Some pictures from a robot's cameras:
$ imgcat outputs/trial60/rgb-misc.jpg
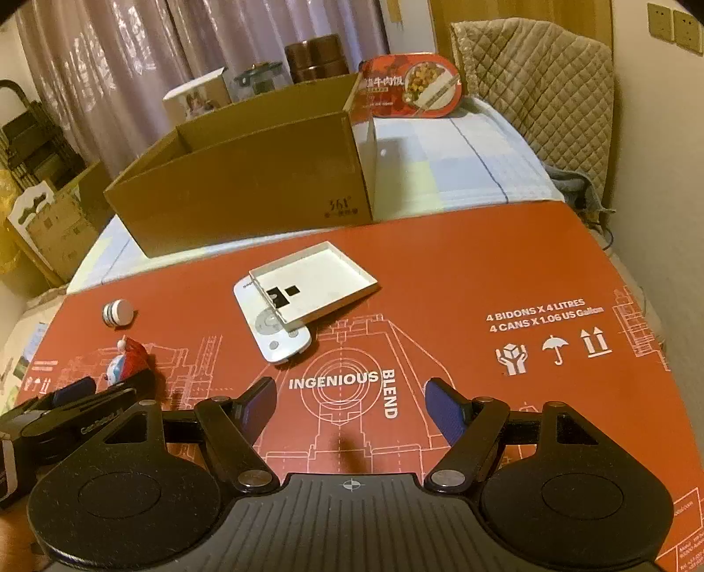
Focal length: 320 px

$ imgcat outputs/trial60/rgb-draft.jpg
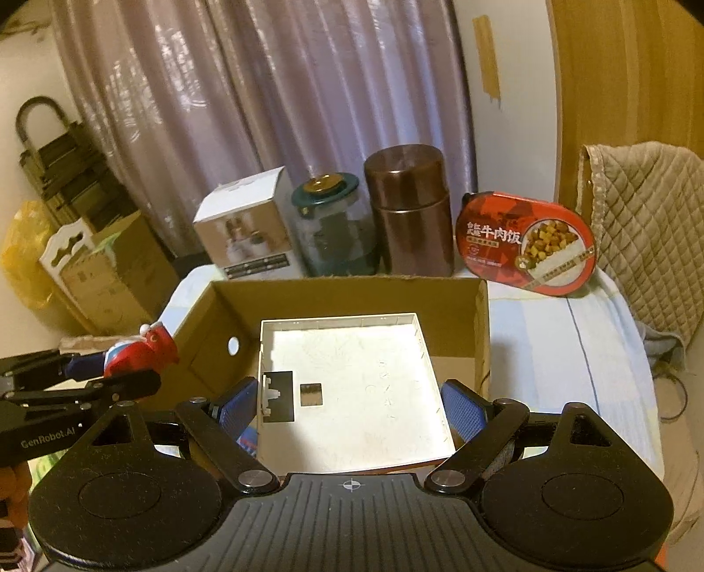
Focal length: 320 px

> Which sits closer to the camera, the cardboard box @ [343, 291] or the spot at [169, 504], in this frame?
the spot at [169, 504]
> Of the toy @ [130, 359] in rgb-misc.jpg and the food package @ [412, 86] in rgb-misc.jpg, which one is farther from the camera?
the food package
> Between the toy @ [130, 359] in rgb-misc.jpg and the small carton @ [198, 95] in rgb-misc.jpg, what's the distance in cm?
52 centimetres
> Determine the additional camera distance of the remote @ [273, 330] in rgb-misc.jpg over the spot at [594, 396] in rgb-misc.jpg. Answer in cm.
8 centimetres
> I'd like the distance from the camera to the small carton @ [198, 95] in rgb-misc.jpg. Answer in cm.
49 centimetres
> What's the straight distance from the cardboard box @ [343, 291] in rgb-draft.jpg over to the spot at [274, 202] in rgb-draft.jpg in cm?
17 centimetres
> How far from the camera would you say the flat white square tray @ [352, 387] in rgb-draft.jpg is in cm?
14 centimetres
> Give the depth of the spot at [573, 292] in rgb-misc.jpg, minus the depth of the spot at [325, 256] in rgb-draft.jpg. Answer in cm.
-24 centimetres
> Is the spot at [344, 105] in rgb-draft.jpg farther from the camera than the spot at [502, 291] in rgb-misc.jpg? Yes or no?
yes
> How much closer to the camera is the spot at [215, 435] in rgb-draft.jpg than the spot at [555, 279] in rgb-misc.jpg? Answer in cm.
18 centimetres
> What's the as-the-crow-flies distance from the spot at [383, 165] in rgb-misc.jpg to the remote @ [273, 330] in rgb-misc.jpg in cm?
30 centimetres
